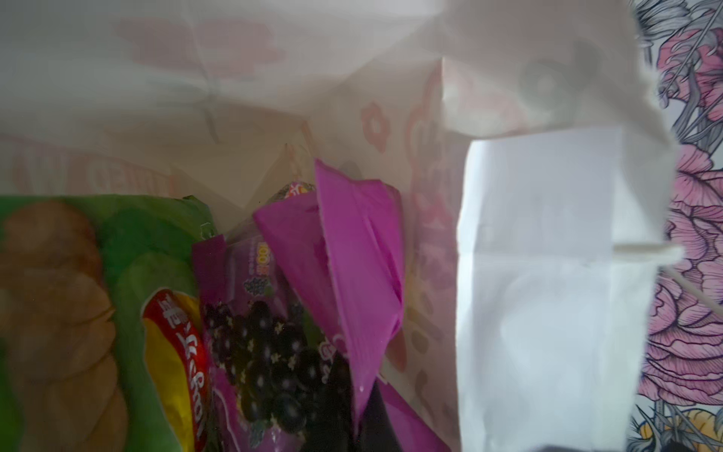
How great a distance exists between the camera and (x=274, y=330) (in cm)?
12.4

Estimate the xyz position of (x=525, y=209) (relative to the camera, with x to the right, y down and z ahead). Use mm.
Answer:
(49, -2, 71)

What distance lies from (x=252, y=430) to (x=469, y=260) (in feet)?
0.426

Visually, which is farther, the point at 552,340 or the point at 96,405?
the point at 96,405

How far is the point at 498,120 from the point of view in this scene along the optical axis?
0.065 meters

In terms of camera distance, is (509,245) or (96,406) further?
(96,406)

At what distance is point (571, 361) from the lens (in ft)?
0.246

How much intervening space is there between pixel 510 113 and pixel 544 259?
0.039 m

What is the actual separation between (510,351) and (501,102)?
0.066 meters

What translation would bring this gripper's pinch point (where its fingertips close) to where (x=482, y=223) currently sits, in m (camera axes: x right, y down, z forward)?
(0.039, -0.049, -0.020)

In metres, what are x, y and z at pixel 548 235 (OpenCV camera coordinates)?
(0.055, 0.005, 0.071)

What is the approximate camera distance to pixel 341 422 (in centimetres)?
6.2

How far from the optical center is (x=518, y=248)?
73 millimetres

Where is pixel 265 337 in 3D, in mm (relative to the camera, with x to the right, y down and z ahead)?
(-43, 55, 126)

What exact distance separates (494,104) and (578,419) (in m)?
0.090

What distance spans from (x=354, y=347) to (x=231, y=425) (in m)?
0.118

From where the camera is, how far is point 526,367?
0.075 meters

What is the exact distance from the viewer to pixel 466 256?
7.7 cm

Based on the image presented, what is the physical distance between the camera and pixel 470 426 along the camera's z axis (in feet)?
0.265

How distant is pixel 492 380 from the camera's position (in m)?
0.077

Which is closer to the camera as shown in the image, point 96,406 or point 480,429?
point 480,429

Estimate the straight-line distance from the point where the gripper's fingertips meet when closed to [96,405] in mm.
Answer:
114

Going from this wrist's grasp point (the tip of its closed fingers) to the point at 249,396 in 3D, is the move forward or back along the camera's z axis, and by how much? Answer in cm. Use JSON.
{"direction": "forward", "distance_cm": 3.2}

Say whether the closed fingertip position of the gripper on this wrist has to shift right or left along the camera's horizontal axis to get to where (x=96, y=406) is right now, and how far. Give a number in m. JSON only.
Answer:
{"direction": "left", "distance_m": 0.110}

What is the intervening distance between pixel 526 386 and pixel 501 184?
0.057 metres
